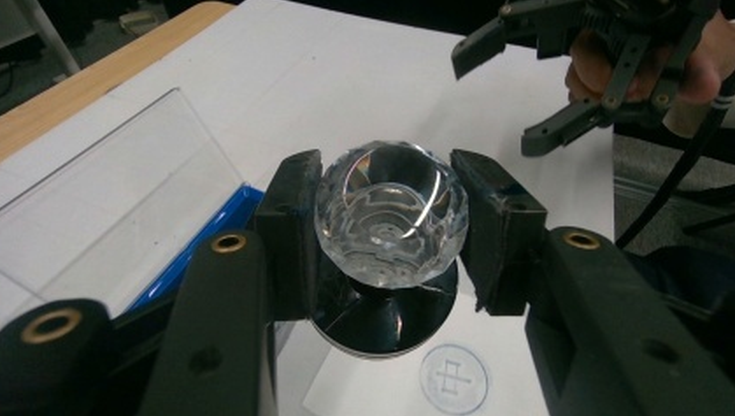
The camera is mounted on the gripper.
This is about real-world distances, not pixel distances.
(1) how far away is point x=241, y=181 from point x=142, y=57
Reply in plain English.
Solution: Roughly 299 millimetres.
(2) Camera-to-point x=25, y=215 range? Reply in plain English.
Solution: Somewhere near 186 millimetres.
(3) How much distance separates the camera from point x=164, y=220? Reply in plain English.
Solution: The camera is 258 millimetres from point x=164, y=220.
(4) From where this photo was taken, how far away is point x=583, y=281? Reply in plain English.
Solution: About 64 millimetres from the camera.
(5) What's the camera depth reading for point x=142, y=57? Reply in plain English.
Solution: Looks like 471 millimetres.
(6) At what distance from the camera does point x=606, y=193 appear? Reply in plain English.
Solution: Point x=606, y=193 sits about 320 millimetres away.
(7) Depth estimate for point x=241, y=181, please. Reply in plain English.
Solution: Depth: 302 millimetres.
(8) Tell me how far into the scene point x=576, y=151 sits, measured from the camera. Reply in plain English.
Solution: It's roughly 354 millimetres from the lens.
